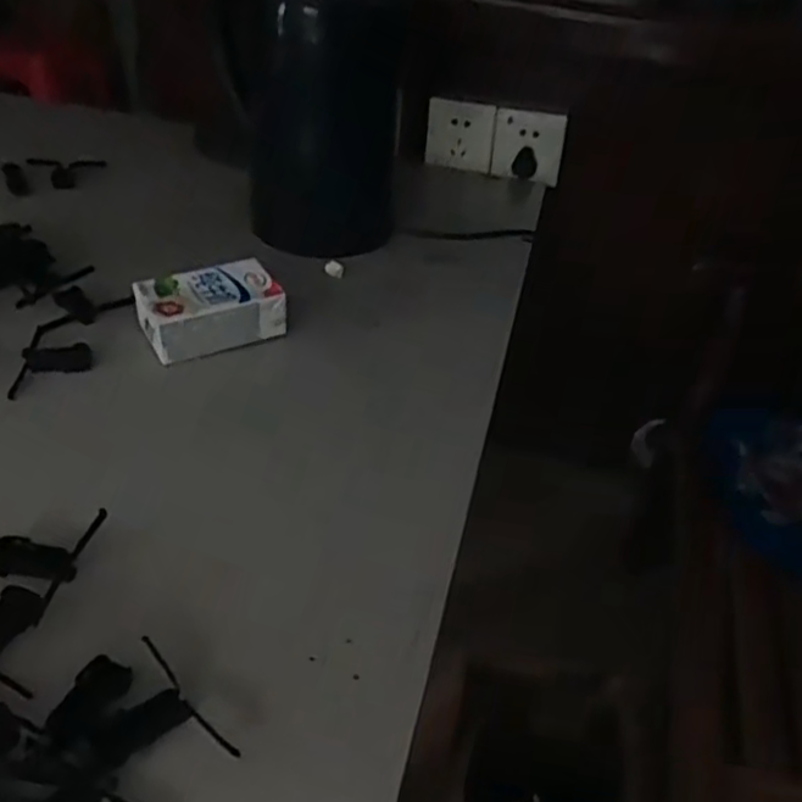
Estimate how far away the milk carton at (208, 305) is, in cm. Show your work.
Edge pixels: (138, 324), (285, 293)
Real span ≈ 12.3 cm
Apparent span = √((285 - 138)² + (324 - 293)²) = 150 px
Focal length ≈ 800 px
Distance from the camera = focal length · real span / apparent span = 800 · 12.3 / 150 = 65.6 cm
